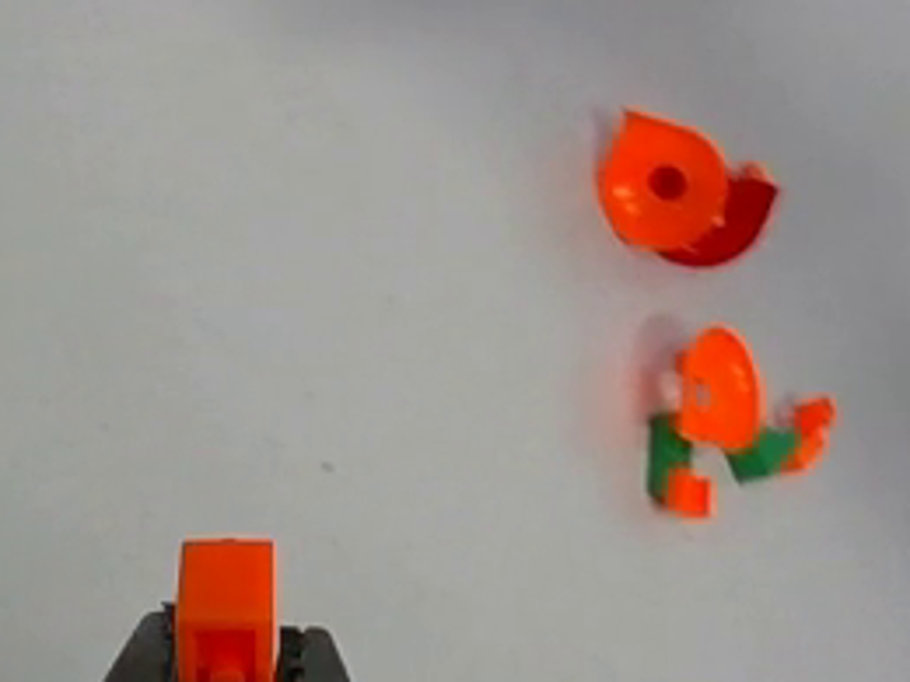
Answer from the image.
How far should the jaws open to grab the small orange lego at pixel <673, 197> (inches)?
About 1.7 in
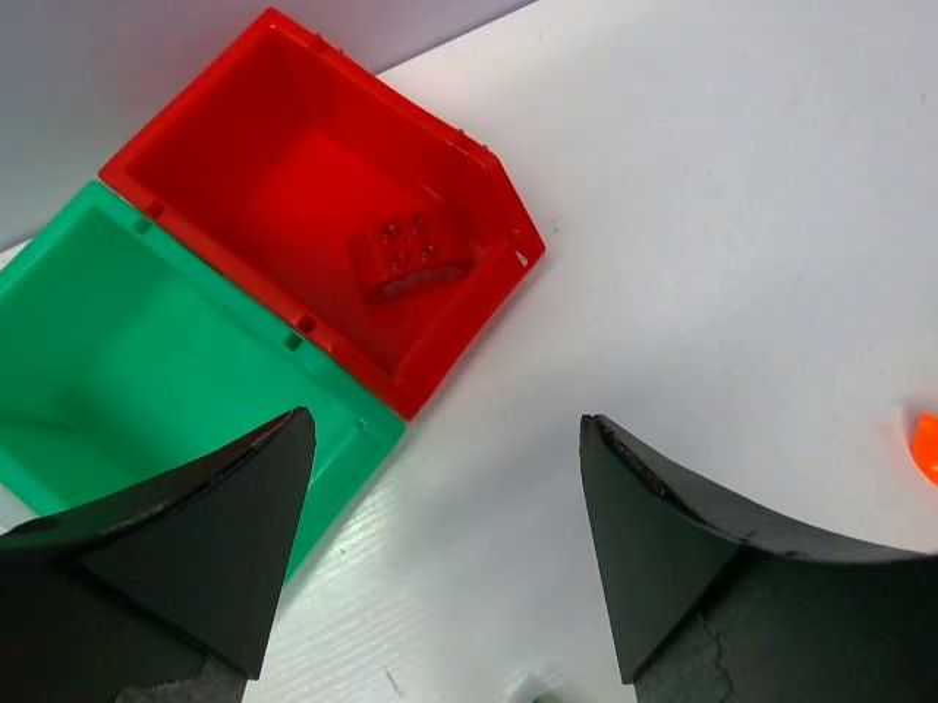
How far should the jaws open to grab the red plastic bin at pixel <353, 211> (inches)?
About 4.7 in
